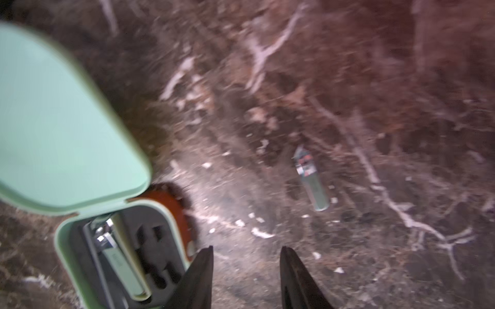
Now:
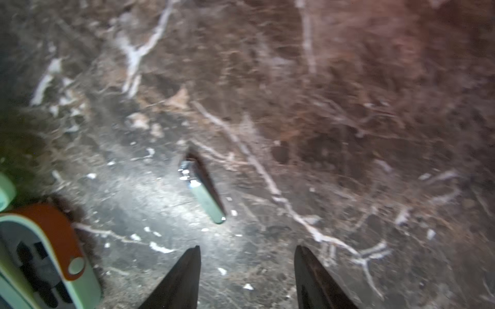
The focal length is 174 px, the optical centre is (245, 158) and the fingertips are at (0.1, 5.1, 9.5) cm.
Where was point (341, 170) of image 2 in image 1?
[437, 160]
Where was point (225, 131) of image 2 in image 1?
[335, 124]
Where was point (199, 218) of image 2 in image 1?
[301, 205]
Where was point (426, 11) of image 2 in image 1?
out of view
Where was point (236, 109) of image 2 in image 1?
[348, 104]
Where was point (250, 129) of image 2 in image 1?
[358, 122]
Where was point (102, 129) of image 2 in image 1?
[222, 122]
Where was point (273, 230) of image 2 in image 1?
[368, 216]
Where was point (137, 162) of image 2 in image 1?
[251, 152]
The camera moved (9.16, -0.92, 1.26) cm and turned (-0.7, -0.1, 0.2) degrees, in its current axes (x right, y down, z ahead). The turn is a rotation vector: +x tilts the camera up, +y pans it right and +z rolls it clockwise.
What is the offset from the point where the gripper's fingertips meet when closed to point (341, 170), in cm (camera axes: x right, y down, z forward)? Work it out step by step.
In image 1: (437, 160)
Lens distortion: small
Corrected for the turn = (437, 160) rotated by (0.7, 0.1, -0.2) degrees = (438, 157)
Parallax in x = 438 − 341 = 97 px
Pixels from centre = 438 − 245 = 193 px
Depth = (focal length × move right − pixels from centre × move ahead) / parallax = (174 × 9.16 − 193 × 1.26) / 97 = (1593.84 − 243.18) / 97 = 1350.66 / 97 = 13.9 cm
Right of the camera = (x − centre x) × depth / focal length = (341 − 245) × 13.9 / 174 = 7.7 cm
Down from the camera = (y − centre y) × depth / focal length = (170 − 158) × 13.9 / 174 = 1.0 cm
Offset = (right, down, depth) − fingertips = (7.7, 1.0, 13.9) − (0.1, 5.1, 9.5) = (7.6, -4.1, 4.4) cm
Is that point where the fingertips would close? no
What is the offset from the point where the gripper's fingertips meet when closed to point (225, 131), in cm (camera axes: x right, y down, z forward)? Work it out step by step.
In image 1: (335, 124)
Lens distortion: small
Corrected for the turn = (335, 124) rotated by (0.7, 0.1, -0.2) degrees = (335, 121)
Parallax in x = 335 − 225 = 110 px
Pixels from centre = 335 − 245 = 90 px
Depth = (focal length × move right − pixels from centre × move ahead) / parallax = (174 × 9.16 − 90 × 1.26) / 110 = (1593.84 − 113.4) / 110 = 1480.44 / 110 = 13.5 cm
Right of the camera = (x − centre x) × depth / focal length = (225 − 245) × 13.5 / 174 = -1.6 cm
Down from the camera = (y − centre y) × depth / focal length = (131 − 158) × 13.5 / 174 = -2.1 cm
Offset = (right, down, depth) − fingertips = (-1.6, -2.1, 13.5) − (0.1, 5.1, 9.5) = (-1.7, -7.2, 4.0) cm
Is that point where the fingertips would close? no
